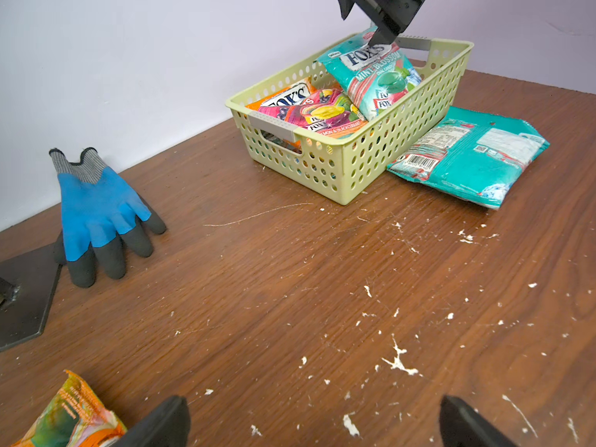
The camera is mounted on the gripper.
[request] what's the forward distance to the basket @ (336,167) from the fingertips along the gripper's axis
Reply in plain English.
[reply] In the gripper's forward direction, the gap from the tips to the basket @ (336,167) measures 23.2 cm.
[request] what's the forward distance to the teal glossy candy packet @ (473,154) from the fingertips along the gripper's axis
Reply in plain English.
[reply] In the gripper's forward direction, the gap from the tips to the teal glossy candy packet @ (473,154) measures 26.2 cm.
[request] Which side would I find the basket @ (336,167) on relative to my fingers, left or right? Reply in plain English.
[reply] The basket @ (336,167) lies to the gripper's right.
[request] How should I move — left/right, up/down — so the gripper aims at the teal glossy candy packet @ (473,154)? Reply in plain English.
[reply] To point right at the teal glossy candy packet @ (473,154), I need to shift 19.3 cm right and 4.6 cm up.
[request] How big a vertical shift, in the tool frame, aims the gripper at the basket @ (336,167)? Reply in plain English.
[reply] On the wrist cam picture, the basket @ (336,167) is away from where the fingers aim, vertically, by 3.7 cm up.
